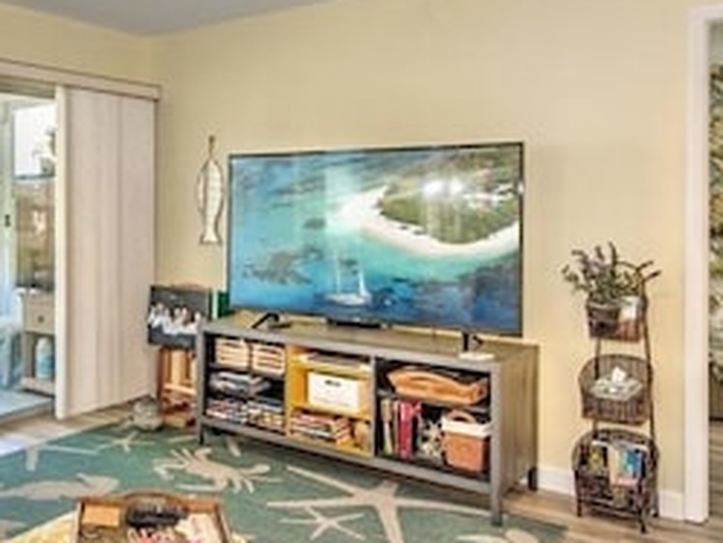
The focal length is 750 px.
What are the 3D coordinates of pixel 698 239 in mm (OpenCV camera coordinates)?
(1309, -151, 3632)

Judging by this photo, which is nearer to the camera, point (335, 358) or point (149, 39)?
point (335, 358)

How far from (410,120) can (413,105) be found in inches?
3.0

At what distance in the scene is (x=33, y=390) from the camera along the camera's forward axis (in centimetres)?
475

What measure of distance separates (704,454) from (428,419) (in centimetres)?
110

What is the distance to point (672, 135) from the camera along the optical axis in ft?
12.0

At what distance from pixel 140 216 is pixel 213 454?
1.72 m

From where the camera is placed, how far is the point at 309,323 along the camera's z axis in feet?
13.7

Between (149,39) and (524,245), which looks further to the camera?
(149,39)

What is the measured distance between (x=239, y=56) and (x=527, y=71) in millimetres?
1721

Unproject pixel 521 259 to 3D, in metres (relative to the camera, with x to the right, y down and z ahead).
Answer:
(0.65, -0.07, 3.68)

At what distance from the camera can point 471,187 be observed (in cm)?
370

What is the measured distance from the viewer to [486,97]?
3994 millimetres

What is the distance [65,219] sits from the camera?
4.27m

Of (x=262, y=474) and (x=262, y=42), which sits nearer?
(x=262, y=474)

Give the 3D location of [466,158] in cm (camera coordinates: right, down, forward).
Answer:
(43, -53, 370)

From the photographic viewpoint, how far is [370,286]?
3947 mm

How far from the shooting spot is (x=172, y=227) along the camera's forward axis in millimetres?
4971

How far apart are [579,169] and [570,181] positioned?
0.06 meters

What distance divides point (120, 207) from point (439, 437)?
2408mm

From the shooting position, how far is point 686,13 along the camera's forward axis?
3623 millimetres
